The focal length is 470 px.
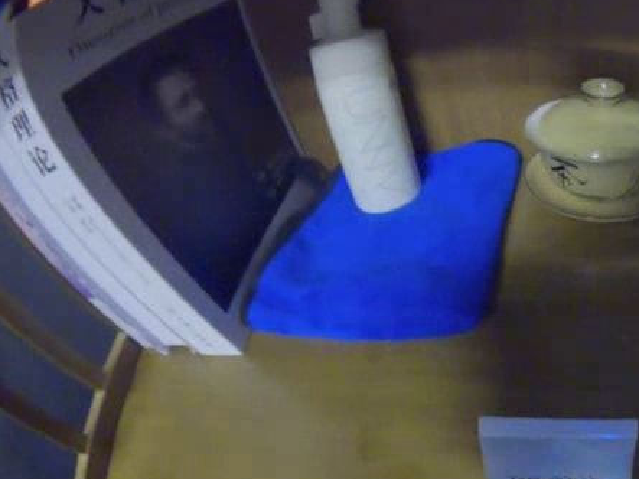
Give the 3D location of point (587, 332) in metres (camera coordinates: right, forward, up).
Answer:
(0.117, 0.175, -0.046)

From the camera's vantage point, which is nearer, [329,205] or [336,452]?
[336,452]

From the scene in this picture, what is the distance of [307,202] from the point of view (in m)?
0.33

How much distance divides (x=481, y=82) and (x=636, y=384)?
0.686ft

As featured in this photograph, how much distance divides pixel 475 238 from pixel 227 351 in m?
0.16

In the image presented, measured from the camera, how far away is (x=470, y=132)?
0.28m

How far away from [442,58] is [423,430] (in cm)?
22.5

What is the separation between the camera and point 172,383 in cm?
27.6

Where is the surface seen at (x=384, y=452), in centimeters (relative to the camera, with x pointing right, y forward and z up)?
(2.1, 17.7, -10.1)

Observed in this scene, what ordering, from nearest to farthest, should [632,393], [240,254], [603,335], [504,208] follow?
[632,393]
[603,335]
[504,208]
[240,254]

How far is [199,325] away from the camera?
24.7 cm

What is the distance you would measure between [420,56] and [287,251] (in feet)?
0.48

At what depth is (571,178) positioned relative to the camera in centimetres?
20.4

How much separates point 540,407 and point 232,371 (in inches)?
6.70

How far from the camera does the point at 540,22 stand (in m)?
0.21

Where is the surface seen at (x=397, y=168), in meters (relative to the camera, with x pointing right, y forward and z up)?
(0.043, 0.271, 0.047)

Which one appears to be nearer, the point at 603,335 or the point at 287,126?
the point at 603,335

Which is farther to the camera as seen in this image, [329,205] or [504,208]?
[329,205]

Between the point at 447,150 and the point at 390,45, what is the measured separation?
9.2 cm

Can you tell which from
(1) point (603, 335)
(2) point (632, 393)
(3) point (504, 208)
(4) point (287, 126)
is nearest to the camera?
(2) point (632, 393)

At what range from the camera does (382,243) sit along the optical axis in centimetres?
25.8

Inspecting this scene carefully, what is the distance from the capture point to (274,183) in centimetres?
31.5

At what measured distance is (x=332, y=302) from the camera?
0.23 meters
